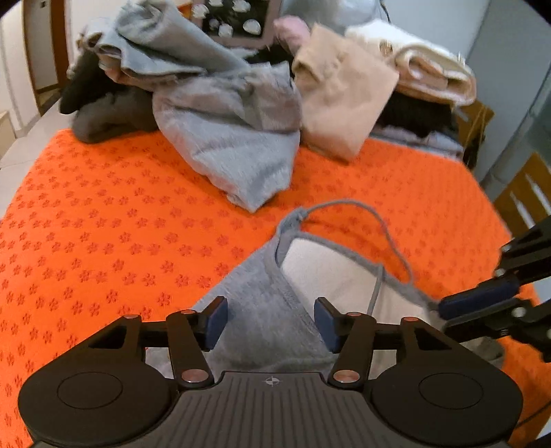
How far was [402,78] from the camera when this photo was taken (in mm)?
303

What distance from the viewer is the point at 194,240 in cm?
21.7

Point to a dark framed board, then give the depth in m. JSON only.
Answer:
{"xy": [237, 21], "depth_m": 0.560}

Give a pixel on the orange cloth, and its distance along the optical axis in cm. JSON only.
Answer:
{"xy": [103, 220], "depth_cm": 21.1}

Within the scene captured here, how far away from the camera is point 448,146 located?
433mm

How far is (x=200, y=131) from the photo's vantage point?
0.231 metres

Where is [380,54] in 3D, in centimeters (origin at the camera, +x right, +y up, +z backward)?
(15.9, 27.0, -27.9)

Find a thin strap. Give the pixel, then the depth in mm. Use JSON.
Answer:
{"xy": [380, 220], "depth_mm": 272}

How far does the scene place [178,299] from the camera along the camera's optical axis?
18.4 centimetres

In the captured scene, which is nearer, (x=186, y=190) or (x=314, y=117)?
(x=186, y=190)

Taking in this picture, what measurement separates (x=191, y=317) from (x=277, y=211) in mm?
166

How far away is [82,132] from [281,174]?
28.3 centimetres

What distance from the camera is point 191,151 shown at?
23.3cm

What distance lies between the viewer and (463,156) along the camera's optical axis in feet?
2.377

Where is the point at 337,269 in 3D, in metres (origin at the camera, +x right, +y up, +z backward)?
(0.047, -0.021, -0.179)

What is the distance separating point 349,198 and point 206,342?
238 mm

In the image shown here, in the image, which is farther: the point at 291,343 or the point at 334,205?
the point at 334,205

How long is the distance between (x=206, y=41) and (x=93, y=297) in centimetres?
25.7

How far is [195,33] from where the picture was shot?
0.180m

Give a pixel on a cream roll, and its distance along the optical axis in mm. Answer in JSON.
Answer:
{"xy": [431, 76], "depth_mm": 294}

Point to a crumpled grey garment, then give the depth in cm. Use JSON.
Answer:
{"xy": [237, 144], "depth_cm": 23.8}

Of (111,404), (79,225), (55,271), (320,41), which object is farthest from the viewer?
(320,41)
